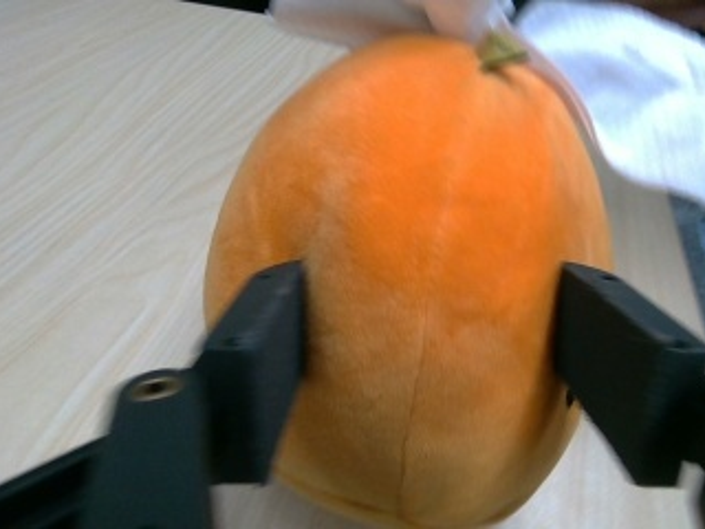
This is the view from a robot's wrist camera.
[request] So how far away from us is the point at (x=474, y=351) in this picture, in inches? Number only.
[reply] 3.2
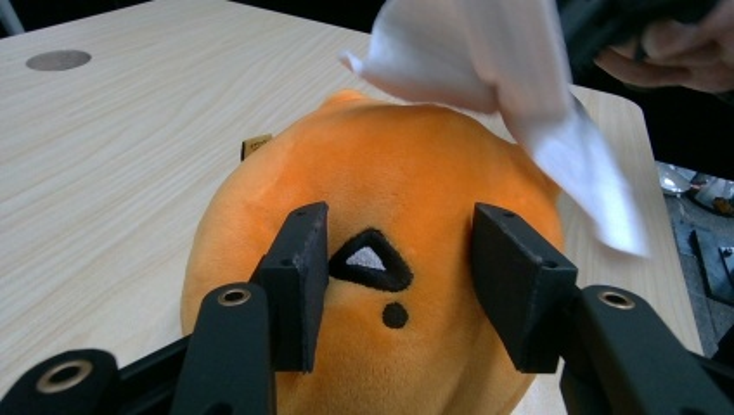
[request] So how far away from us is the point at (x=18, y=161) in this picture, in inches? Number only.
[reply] 9.3
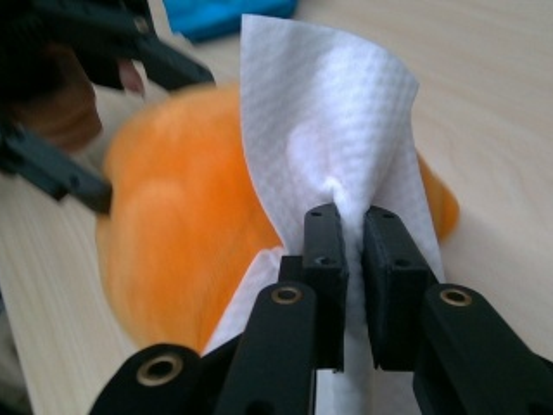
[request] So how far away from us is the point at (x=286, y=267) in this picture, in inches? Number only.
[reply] 3.3
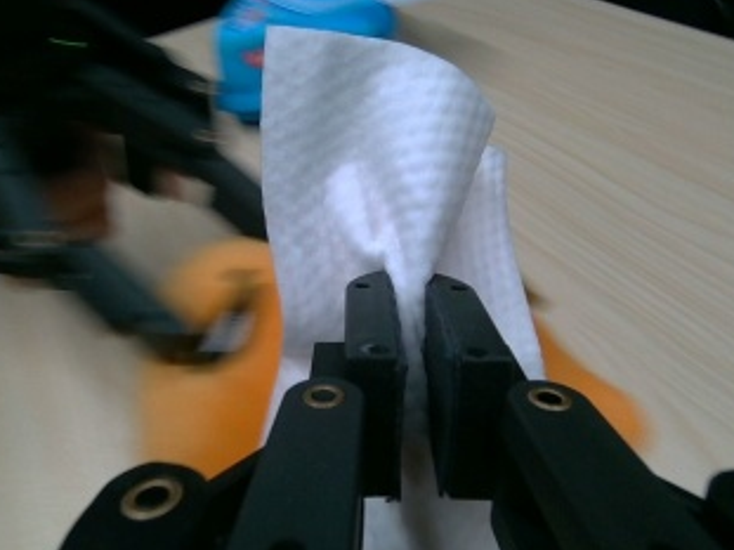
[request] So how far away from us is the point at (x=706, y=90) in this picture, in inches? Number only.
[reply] 14.9
